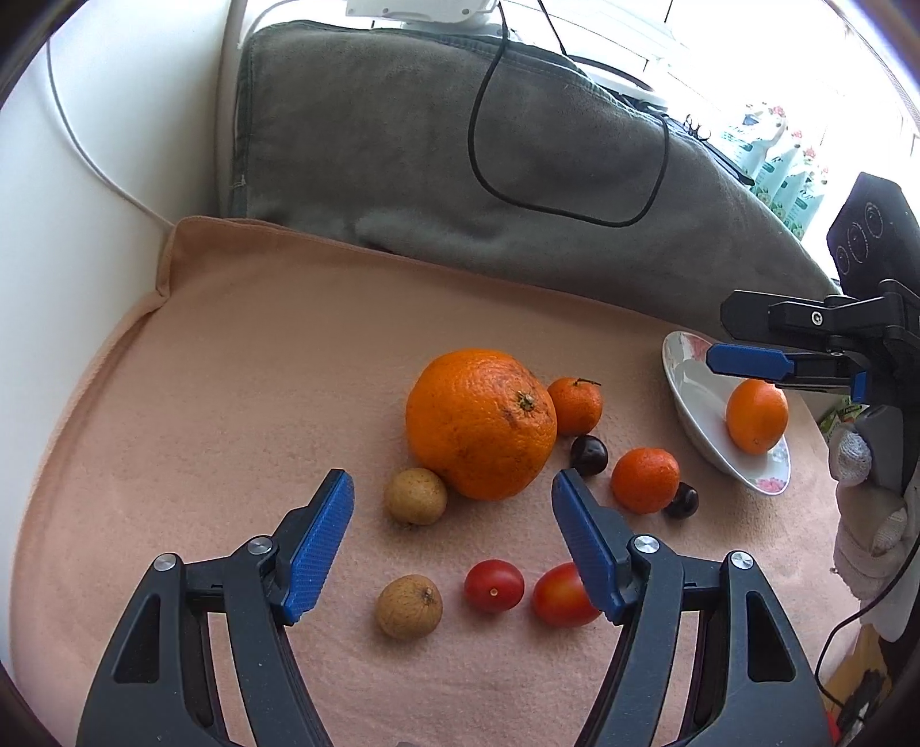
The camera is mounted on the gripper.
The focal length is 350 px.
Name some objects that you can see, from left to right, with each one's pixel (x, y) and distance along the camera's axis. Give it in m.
- gray cloth: [359, 138]; 0.208 m
- large orange fruit: [479, 420]; 0.140 m
- red tomato: [493, 585]; 0.122 m
- red tomato: [560, 599]; 0.121 m
- orange fruit: [578, 403]; 0.190 m
- dark round fruit: [589, 455]; 0.184 m
- orange fruit: [644, 480]; 0.163 m
- dark round fruit: [685, 504]; 0.172 m
- white floral plate: [701, 396]; 0.269 m

